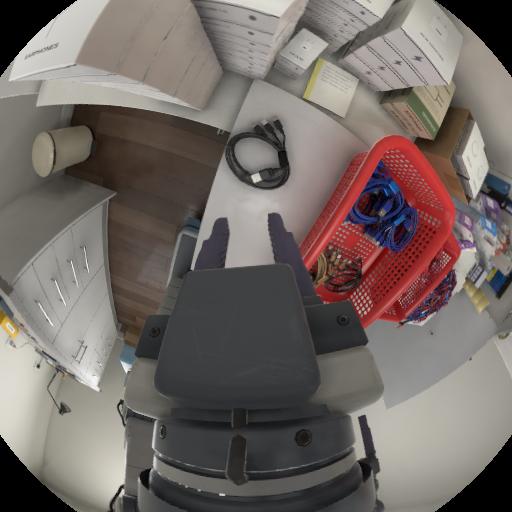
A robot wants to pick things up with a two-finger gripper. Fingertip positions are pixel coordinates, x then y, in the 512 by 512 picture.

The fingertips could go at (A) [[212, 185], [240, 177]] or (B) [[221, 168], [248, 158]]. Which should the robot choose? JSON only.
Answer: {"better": "B", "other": "finger_hits_object"}

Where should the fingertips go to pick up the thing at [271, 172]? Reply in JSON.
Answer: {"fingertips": [[235, 185], [261, 158]]}

